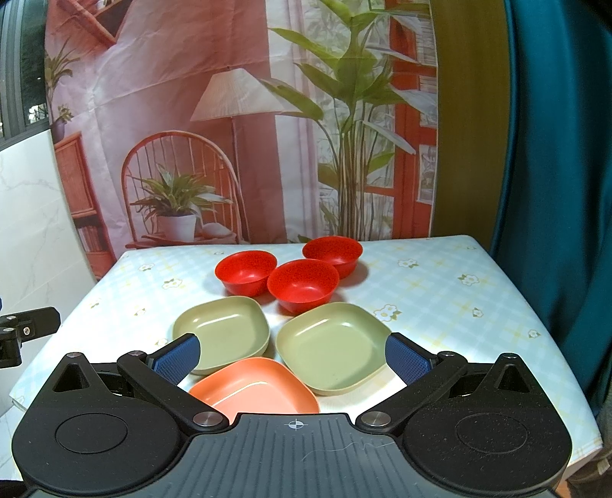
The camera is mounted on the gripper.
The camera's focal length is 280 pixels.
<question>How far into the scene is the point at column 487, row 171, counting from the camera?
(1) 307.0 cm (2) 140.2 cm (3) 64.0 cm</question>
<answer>(3) 64.0 cm</answer>
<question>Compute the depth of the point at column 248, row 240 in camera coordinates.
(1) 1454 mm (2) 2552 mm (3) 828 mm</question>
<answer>(3) 828 mm</answer>
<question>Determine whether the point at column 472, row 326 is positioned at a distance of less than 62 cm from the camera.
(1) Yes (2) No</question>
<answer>(1) Yes</answer>
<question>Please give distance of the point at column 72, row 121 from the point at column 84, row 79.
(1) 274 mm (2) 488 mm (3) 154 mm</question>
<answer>(3) 154 mm</answer>
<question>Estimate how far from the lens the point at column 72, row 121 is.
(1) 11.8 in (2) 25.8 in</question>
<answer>(2) 25.8 in</answer>
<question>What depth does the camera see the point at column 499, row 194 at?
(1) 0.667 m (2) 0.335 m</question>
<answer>(1) 0.667 m</answer>
